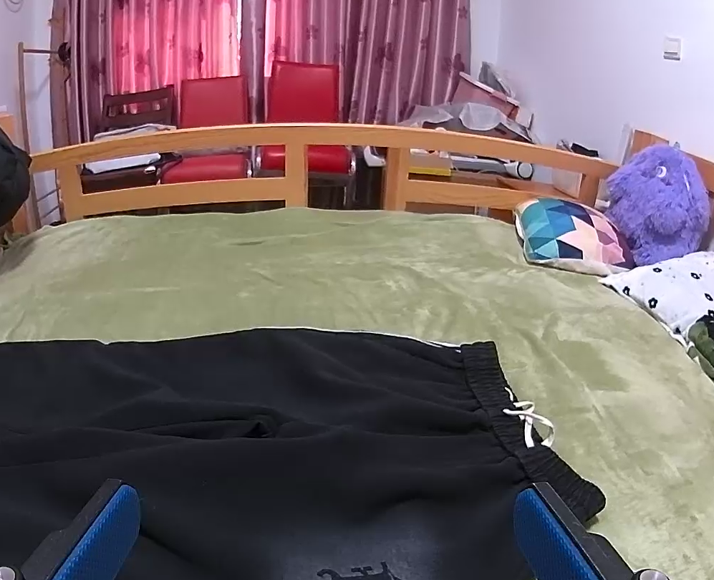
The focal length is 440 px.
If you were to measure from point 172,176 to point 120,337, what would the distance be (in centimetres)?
131.9

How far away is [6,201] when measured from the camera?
2.512 feet

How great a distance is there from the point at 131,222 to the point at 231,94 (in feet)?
4.50

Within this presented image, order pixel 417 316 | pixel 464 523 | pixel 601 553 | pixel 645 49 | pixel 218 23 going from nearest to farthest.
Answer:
1. pixel 601 553
2. pixel 464 523
3. pixel 417 316
4. pixel 645 49
5. pixel 218 23

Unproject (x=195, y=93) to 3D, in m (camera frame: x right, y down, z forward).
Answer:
(-0.834, -1.085, 2.100)

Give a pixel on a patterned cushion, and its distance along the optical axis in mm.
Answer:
(570, 233), 1040 mm

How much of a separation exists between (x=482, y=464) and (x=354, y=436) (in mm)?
143

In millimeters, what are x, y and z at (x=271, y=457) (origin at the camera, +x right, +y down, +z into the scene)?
(-72, 142, 353)

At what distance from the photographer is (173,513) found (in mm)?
314

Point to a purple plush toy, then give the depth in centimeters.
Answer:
(656, 200), 101.6 centimeters

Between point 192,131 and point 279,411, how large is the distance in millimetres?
908

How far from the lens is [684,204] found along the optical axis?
960mm

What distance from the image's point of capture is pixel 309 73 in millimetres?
2124

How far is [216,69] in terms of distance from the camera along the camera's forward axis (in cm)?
216.2

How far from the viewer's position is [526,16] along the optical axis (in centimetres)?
199.8

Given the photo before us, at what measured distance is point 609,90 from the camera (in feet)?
4.76

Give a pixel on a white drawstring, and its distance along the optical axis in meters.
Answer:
(531, 422), 0.479 meters

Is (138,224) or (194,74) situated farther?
(194,74)

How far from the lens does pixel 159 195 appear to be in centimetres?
110.9

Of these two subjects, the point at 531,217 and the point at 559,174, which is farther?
the point at 559,174
